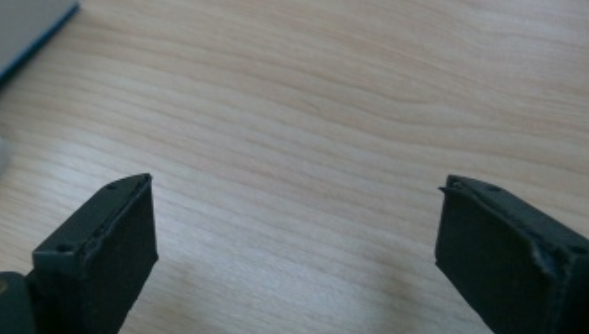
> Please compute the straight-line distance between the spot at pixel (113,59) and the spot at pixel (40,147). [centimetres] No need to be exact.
5
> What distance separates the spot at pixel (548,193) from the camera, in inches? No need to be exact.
5
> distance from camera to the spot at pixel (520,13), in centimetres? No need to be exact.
18
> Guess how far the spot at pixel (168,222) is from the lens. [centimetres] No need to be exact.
12
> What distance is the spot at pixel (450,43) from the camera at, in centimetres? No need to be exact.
17
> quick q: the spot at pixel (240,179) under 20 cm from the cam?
yes
